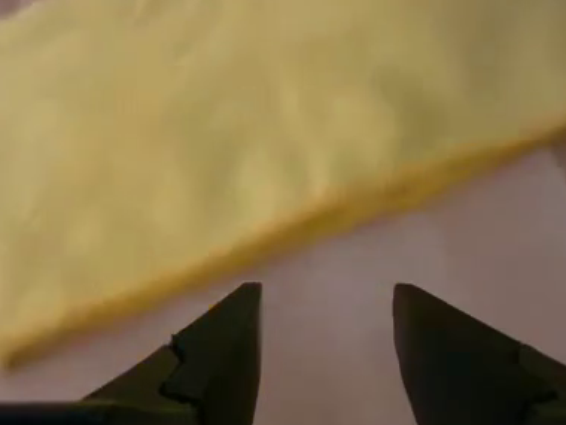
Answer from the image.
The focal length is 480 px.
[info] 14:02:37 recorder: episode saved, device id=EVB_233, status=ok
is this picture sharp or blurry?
it's quite blurry, with soft edges and little fine detail.
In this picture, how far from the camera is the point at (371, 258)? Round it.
16cm
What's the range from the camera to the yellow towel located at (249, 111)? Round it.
18cm
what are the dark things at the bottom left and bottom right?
they look like the two fingers of the gripper.
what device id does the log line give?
EVB_233
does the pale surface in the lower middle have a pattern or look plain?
plain, no clear pattern
